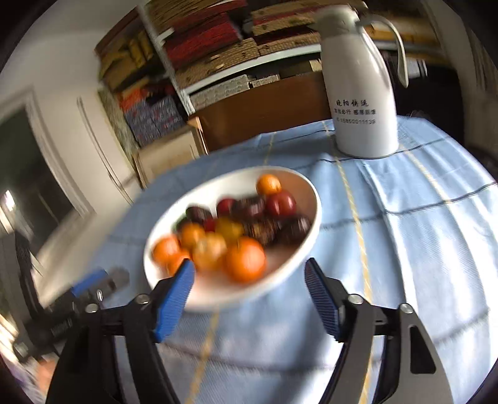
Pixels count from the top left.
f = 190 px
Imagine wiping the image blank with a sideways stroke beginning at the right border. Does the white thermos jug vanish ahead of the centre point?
yes
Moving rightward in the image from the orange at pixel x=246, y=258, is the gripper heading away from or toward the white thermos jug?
toward
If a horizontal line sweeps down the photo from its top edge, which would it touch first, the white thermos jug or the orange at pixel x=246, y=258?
the white thermos jug
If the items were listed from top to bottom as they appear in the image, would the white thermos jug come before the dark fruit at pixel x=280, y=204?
yes
